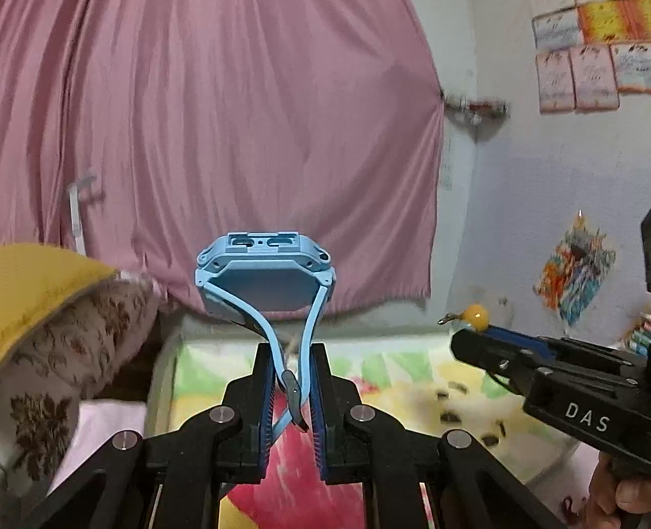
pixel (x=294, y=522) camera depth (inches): 5.4
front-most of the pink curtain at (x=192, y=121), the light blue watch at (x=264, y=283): light blue watch
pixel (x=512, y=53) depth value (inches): 40.7
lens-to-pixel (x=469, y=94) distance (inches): 51.5
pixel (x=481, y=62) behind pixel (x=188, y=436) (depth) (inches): 46.5
